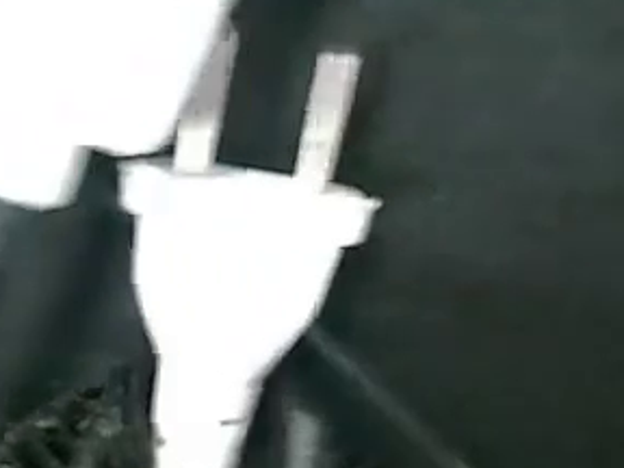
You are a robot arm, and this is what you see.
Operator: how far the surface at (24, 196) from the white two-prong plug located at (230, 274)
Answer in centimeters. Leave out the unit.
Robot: 2.2
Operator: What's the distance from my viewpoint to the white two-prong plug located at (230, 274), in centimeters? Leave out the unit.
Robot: 9.7
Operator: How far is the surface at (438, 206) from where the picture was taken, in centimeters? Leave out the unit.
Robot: 10.4
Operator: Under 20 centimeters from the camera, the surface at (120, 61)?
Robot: yep
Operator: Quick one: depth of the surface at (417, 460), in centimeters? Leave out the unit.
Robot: 11.0
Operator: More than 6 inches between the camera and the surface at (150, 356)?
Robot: nope
